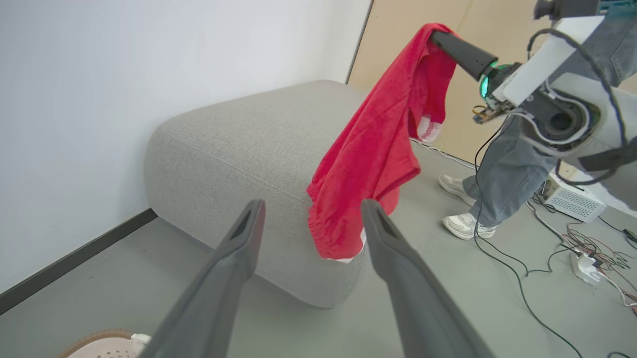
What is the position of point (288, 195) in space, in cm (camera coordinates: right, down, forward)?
(-5.0, 3.8, 44.0)

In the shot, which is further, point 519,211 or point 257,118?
point 519,211

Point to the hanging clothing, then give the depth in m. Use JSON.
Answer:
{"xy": [377, 148], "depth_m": 0.292}

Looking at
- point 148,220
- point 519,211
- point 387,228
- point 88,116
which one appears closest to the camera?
point 387,228

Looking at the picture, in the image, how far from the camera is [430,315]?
61mm

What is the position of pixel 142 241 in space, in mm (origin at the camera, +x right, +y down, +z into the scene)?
(-455, 175, 625)

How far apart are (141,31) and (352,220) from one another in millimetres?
515

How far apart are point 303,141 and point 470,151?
1.549 m

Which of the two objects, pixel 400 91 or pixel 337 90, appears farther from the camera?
pixel 337 90

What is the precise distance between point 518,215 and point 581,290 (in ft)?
1.551

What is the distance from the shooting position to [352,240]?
0.339m

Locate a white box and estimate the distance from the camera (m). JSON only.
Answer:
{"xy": [573, 201], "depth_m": 1.407}

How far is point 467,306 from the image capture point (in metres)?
0.730

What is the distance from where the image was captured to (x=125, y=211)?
60.0 centimetres

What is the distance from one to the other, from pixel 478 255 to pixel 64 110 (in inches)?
50.05

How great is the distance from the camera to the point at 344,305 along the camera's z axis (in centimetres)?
64.1

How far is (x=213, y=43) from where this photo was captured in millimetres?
599

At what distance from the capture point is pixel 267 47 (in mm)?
800

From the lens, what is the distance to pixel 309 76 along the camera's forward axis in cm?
120.0
